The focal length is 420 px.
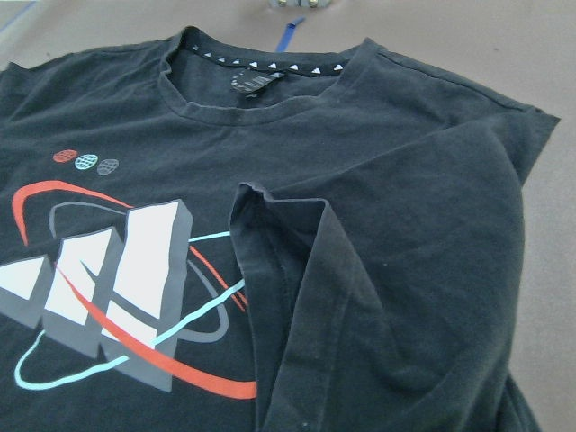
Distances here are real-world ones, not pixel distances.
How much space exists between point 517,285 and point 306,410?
121 mm

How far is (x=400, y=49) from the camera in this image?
0.359 m

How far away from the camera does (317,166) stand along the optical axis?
0.296 meters

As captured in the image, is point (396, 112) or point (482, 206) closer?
point (482, 206)

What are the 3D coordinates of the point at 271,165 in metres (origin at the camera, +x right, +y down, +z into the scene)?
(-0.013, -0.036, 0.303)

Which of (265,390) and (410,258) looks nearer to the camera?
(265,390)

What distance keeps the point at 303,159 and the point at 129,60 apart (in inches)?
9.33

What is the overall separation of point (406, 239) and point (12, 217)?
288mm

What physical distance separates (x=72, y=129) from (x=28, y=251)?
12.7 cm

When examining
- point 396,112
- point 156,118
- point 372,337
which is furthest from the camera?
point 156,118

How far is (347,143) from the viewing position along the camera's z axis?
0.303m

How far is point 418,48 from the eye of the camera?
35.7 cm

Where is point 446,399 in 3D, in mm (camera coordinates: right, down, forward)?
(69, 81, 183)

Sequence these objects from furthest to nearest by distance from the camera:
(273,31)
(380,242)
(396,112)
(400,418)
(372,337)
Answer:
(273,31)
(396,112)
(380,242)
(372,337)
(400,418)

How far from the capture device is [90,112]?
1.235 ft

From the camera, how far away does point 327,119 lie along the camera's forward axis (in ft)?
1.039

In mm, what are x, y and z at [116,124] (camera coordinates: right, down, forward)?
(-150, -78, 362)

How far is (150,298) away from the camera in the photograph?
254 mm

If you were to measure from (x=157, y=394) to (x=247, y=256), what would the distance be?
0.089 meters

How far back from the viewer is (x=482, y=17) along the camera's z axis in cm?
36.5

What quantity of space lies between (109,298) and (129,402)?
67 millimetres

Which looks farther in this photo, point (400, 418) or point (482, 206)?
point (482, 206)

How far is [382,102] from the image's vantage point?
32.0cm
